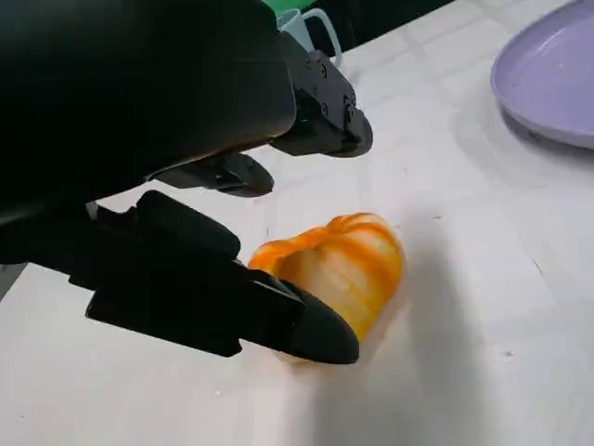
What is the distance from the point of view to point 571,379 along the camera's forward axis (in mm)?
154

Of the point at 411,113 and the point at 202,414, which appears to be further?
the point at 411,113

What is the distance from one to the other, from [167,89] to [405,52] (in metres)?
0.439

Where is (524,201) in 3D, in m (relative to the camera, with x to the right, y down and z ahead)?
(0.137, -0.014, 0.222)

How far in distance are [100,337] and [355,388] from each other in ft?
0.843

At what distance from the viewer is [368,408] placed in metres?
0.184

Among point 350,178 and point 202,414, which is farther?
point 350,178

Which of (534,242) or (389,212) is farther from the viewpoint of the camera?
(389,212)

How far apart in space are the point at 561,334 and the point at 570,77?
0.204 meters

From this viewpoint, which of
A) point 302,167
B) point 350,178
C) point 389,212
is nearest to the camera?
point 389,212

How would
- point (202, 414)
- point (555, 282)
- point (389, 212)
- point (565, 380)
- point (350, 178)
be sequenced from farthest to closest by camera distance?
point (350, 178) → point (389, 212) → point (202, 414) → point (555, 282) → point (565, 380)

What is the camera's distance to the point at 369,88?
413 mm

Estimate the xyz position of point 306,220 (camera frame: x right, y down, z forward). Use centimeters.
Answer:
(0.4, -0.3, 30.8)

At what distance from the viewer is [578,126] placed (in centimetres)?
23.3

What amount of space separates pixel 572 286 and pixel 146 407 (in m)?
0.272

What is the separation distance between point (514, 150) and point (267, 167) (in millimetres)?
237

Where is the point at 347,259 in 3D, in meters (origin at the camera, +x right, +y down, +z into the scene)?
(0.024, 0.019, 0.192)

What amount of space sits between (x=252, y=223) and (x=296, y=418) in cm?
18.4

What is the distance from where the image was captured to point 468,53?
0.366m

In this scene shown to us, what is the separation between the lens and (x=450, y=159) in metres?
0.278

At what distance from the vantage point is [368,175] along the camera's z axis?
1.021 feet

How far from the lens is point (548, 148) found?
0.241 meters

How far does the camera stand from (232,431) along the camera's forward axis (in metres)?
0.211
